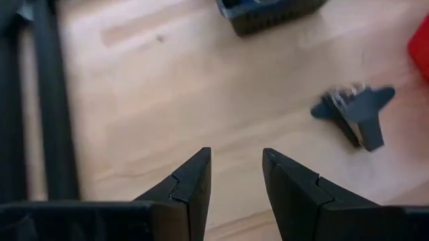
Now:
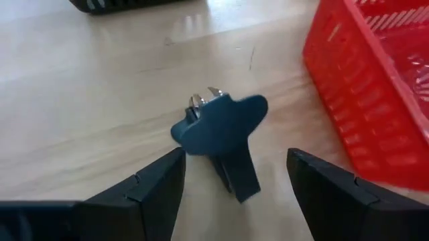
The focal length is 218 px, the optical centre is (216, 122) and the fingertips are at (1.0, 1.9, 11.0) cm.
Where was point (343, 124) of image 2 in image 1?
out of view
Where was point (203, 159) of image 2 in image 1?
[329, 124]
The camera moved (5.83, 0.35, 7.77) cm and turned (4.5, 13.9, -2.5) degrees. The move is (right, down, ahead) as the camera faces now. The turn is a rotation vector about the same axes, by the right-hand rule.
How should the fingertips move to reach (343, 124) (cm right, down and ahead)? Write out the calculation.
In image 1: out of view, so can't triangulate
Depth ≈ 12.0 cm
Right of the camera = (x - centre x) × depth / focal length = (343 - 216) × 12.0 / 218 = 7.0 cm
Down from the camera = (y - centre y) × depth / focal length = (124 - 122) × 12.0 / 218 = 0.1 cm
Offset = (right, down, depth) - fingertips = (7.0, 0.1, 12.0) - (1.0, 1.9, 11.0) = (6.0, -1.8, 1.0) cm
Between the fingers? no
